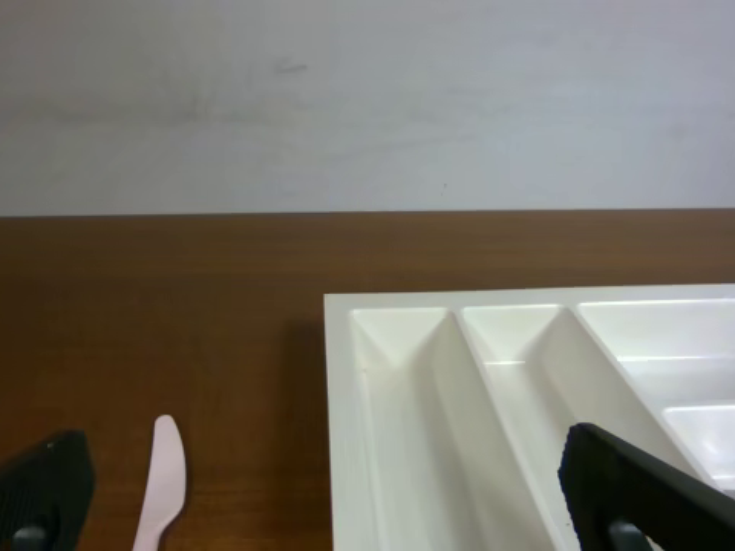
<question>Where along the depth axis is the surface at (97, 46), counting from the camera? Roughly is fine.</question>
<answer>Around 51 cm.</answer>
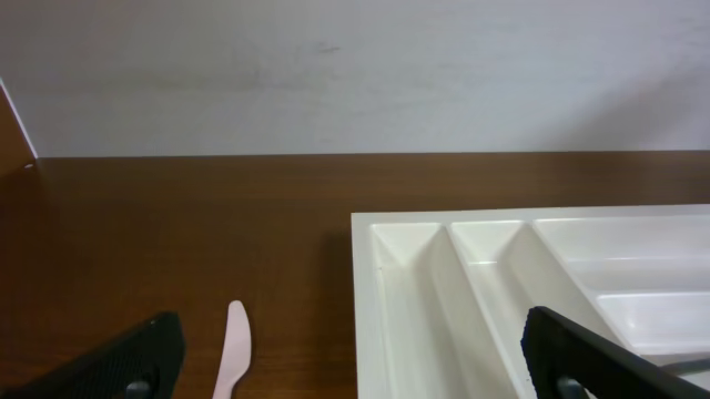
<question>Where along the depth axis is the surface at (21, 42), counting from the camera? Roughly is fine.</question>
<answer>Around 54 cm.</answer>
